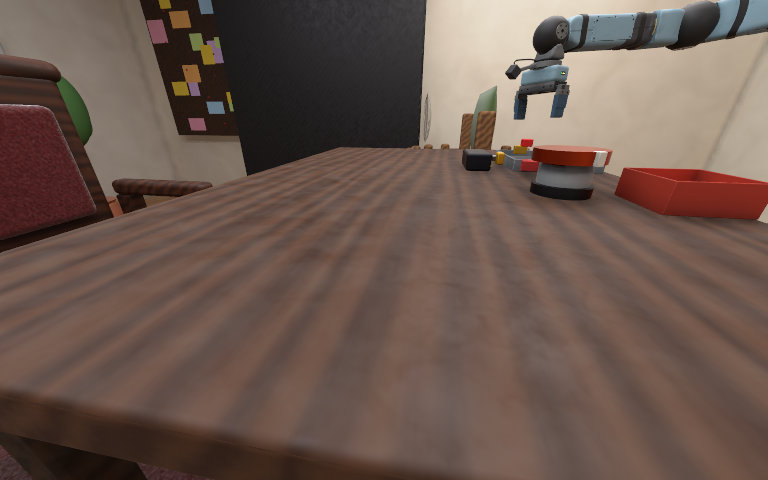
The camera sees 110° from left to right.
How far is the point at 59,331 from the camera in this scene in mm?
198

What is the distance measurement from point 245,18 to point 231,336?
3367 millimetres

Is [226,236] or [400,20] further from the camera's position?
[400,20]

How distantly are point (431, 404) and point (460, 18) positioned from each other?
3.428 metres

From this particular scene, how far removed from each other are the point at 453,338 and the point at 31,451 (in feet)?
1.526

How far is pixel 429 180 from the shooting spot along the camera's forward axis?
0.678m

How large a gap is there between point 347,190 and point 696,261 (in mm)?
526

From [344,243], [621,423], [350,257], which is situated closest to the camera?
[621,423]

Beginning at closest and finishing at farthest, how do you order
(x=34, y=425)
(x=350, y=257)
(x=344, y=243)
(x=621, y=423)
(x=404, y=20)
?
1. (x=621, y=423)
2. (x=34, y=425)
3. (x=350, y=257)
4. (x=344, y=243)
5. (x=404, y=20)

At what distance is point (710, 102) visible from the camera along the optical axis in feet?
8.465

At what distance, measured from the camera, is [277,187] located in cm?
60.9

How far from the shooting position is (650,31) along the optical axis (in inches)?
26.54

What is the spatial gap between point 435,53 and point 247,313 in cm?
330.1

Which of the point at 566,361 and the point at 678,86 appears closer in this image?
the point at 566,361

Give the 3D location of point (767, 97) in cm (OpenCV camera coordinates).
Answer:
(328.7, -122.1, 232.0)

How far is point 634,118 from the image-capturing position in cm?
272.8

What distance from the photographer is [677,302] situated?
0.230m

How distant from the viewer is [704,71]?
8.197 feet

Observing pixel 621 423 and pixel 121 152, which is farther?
pixel 121 152

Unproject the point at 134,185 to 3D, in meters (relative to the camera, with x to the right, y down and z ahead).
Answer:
(-1.005, -0.219, 1.090)

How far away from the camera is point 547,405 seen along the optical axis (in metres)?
0.147

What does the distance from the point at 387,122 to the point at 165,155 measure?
10.499 feet

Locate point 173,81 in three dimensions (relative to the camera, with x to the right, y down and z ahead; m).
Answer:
(-2.498, -1.881, 3.213)
